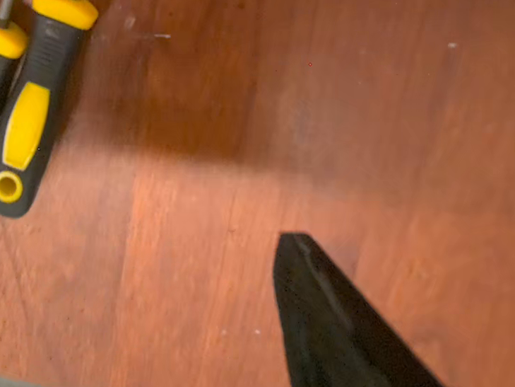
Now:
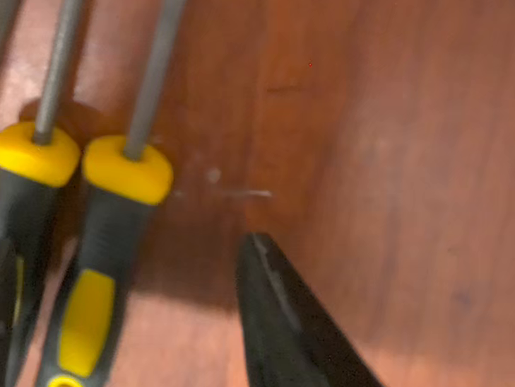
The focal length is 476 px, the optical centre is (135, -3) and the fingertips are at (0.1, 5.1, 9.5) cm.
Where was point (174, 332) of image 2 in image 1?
[93, 155]
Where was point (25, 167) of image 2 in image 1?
out of view
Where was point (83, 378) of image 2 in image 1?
[21, 172]
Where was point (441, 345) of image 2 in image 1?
[285, 151]
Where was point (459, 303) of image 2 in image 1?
[297, 118]
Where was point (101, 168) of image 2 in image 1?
[45, 3]
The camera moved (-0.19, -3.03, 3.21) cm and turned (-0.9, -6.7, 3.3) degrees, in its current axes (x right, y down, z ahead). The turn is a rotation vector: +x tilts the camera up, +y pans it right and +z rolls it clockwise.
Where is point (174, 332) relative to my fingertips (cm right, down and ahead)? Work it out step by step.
In image 1: (93, 155)
Lens distortion: small
With the camera's turn undone = (93, 155) rotated by (0.9, 6.7, -3.3) degrees = (158, 147)
Parallax in y = 147 − 332 = -185 px
Pixels from centre = 147 − (-3) = 150 px
Depth = (focal length × move down − pixels from centre × move ahead) / parallax = (476 × (-3.03) − 150 × 3.21) / (-185) = (-1442.28 − 481.5) / (-185) = -1923.78 / (-185) = 10.4 cm
Right of the camera ≈ 0.8 cm
Down from the camera ≈ 6.8 cm
From the fingertips = (right, down, depth) − fingertips = (0.8, 6.8, 10.4) − (0.1, 5.1, 9.5) = (0.7, 1.7, 0.9) cm
Between the fingers? no
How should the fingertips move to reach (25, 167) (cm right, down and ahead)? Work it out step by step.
In image 1: out of view, so can't triangulate
Estimated depth ≈ 9.8 cm
Right of the camera ≈ -2.3 cm
Down from the camera ≈ 3.3 cm
From the fingertips = (right, down, depth) − fingertips = (-2.3, 3.3, 9.8) − (0.1, 5.1, 9.5) = (-2.4, -1.8, 0.3) cm
Between the fingers? maybe
